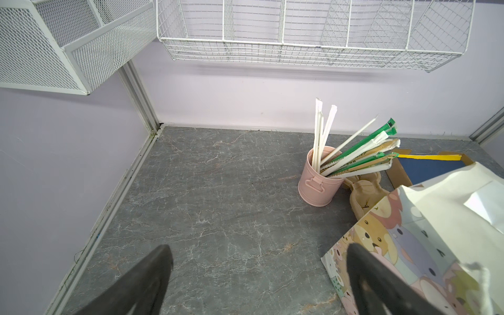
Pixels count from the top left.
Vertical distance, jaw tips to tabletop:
12.4 inches.
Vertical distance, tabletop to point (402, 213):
9.7 inches.
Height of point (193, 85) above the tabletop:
5.1 inches.
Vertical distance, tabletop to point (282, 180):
0.0 inches.
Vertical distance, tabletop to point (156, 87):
4.7 inches.
